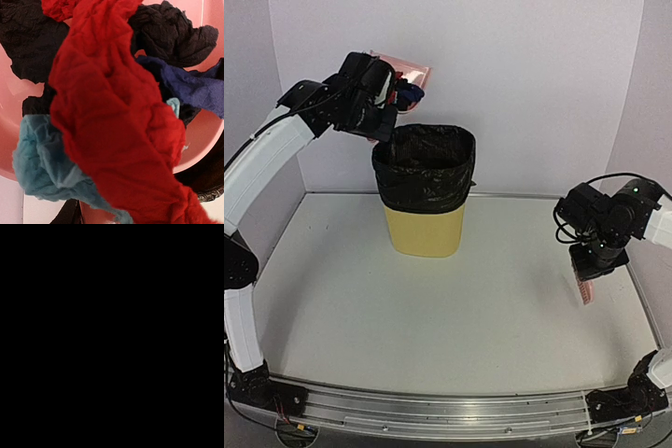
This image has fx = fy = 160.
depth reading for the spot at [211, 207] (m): 0.36
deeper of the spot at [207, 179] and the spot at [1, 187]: spot at [1, 187]
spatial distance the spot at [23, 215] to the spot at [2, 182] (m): 0.15
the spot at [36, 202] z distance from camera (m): 0.47
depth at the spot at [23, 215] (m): 0.44
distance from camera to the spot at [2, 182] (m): 0.44
